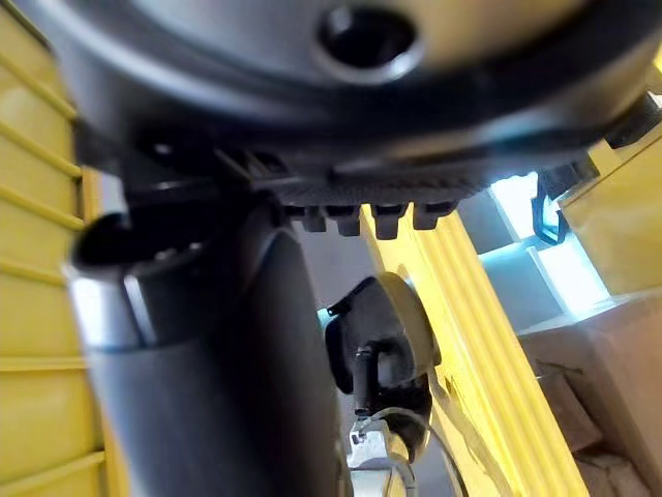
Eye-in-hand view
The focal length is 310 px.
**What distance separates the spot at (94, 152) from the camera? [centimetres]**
5.3

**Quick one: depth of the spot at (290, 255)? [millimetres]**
68

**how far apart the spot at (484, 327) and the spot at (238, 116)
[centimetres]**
25.2

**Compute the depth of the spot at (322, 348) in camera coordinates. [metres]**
0.081

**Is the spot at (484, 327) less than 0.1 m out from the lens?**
no

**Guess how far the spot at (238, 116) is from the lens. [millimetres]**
48

